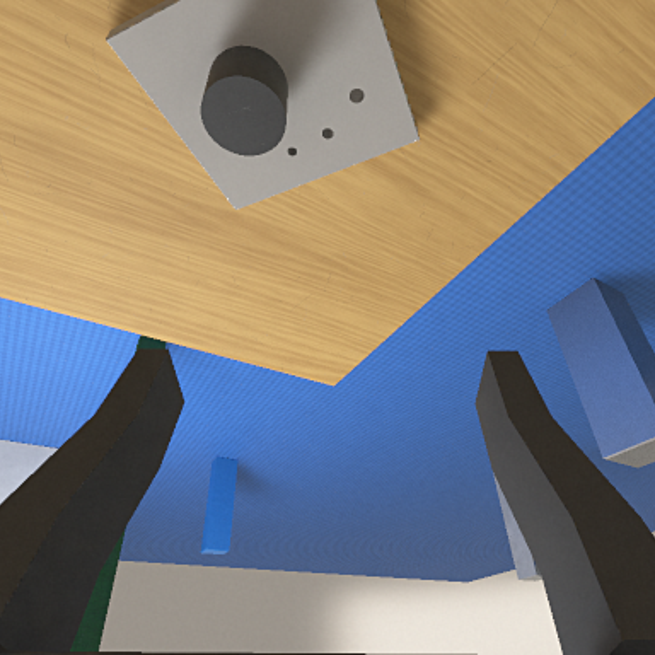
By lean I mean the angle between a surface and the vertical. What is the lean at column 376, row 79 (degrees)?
90
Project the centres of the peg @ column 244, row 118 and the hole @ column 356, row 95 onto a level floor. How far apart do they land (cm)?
5.4
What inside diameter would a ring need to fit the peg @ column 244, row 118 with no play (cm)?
3.9
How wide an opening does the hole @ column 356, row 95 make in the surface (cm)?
0.8
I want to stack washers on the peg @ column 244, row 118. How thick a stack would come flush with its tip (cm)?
3.0
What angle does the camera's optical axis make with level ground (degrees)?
37
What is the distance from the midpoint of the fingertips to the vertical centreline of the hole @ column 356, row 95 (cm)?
1.8
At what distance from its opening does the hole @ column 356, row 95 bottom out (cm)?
0.4
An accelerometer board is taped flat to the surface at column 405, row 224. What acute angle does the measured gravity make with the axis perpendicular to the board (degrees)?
0
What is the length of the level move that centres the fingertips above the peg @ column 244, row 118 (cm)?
3.6
